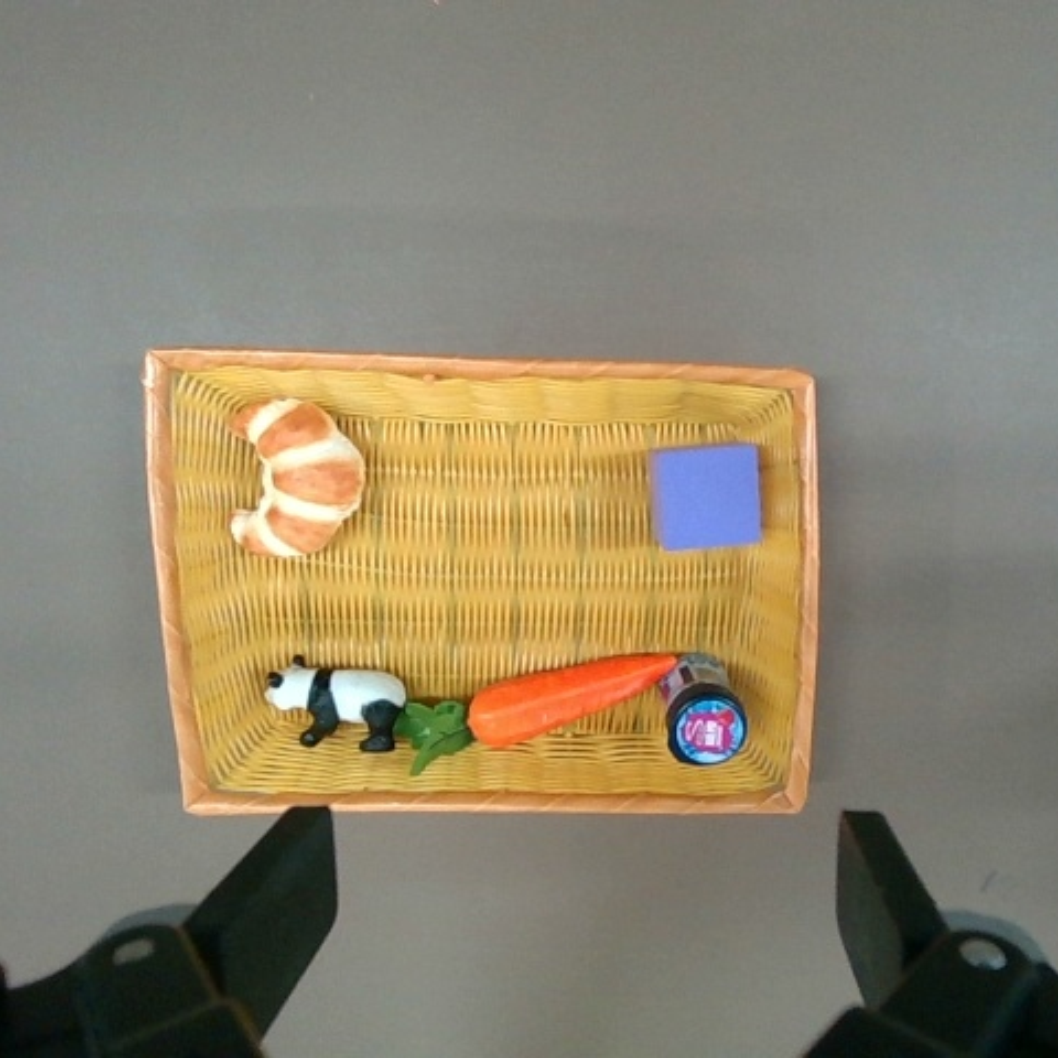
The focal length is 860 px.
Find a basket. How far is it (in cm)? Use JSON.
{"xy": [497, 556], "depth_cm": 57.8}
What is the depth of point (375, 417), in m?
0.557
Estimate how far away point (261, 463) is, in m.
0.548
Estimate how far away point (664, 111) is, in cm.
55.1
